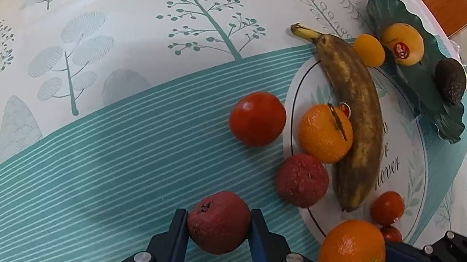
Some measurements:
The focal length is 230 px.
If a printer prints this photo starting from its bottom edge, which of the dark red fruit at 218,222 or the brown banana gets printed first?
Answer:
The dark red fruit
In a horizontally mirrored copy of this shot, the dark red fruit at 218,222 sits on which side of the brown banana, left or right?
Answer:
Right
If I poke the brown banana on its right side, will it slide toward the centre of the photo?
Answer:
Yes
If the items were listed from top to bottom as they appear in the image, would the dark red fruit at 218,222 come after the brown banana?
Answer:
Yes
